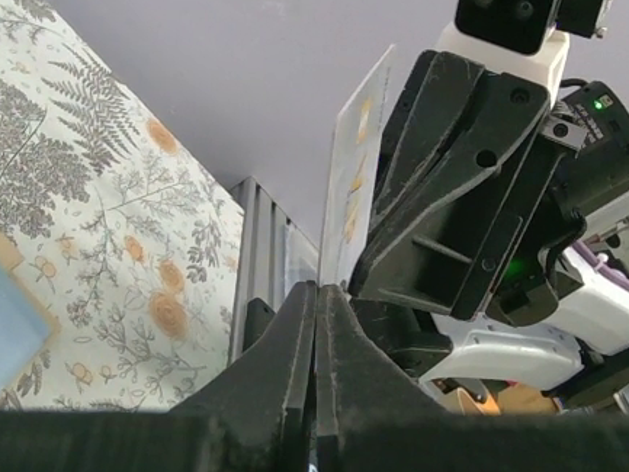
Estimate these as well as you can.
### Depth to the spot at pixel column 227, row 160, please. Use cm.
73.4

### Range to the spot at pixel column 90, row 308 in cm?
39.2

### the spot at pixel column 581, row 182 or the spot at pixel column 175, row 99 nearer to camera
spot at pixel column 581, row 182

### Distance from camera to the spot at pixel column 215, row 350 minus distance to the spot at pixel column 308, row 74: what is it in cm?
-19.8

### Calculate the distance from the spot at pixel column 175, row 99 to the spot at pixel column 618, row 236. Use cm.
74.0

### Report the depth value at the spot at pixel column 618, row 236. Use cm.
100.6

